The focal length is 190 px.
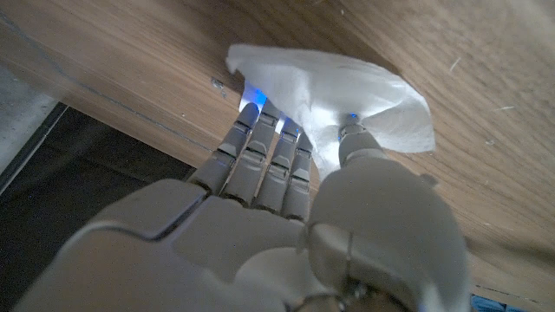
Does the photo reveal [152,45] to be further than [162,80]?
No

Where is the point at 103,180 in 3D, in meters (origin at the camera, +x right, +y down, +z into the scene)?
(-0.500, 0.047, 0.543)

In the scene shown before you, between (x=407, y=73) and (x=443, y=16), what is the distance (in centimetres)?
2.4

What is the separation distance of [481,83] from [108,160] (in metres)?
0.756

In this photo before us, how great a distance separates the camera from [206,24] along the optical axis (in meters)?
0.107

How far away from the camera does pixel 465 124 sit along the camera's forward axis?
0.102 meters

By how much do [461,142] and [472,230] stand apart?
150mm

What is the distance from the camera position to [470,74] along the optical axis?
82 mm

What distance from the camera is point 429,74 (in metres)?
0.087

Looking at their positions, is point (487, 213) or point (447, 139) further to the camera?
point (487, 213)

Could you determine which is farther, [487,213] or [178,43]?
[487,213]

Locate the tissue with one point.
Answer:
(347, 95)

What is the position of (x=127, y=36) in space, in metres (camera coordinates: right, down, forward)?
(-0.111, -0.084, 0.140)

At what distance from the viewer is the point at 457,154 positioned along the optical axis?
12.1 cm

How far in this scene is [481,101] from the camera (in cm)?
9.0

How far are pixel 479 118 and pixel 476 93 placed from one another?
0.055 feet

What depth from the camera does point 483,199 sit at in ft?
0.497

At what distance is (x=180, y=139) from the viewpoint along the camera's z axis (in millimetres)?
290
